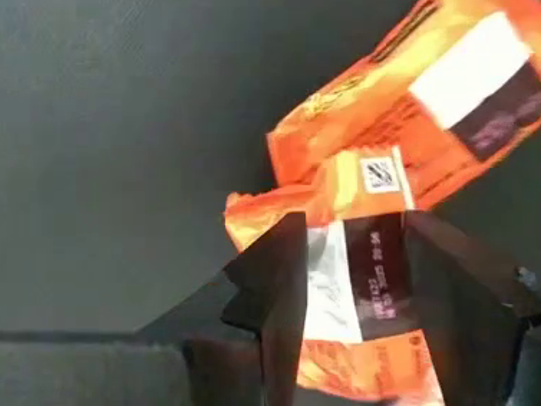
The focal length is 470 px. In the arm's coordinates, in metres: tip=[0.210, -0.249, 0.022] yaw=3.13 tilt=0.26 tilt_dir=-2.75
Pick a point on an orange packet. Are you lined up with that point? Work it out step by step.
Orange packet: at (422, 165)
Spot straight below the gripper: (352, 235)
Error right in the image ~ 0.023 m
Error up in the image ~ 0.012 m
Image right, in the arm's axes = (cos(yaw), sin(yaw)) = (cos(3.13), sin(3.13)) = (-1.000, 0.012)
Image up, in the arm's axes = (-sin(yaw), cos(yaw)) = (-0.012, -1.000)
Move = error right * image right + error up * image up = 0.023 * (-1.000, 0.012) + 0.012 * (-0.012, -1.000) = (-0.023, -0.012) m
New position = tip + move = (0.210, -0.249) + (-0.023, -0.012) = (0.187, -0.261) m
Length of the move = sqrt((-0.023)**2 + (-0.012)**2) = 0.026 m
Lined up (within 0.02 m)? 0.026 >= 0.02, so no
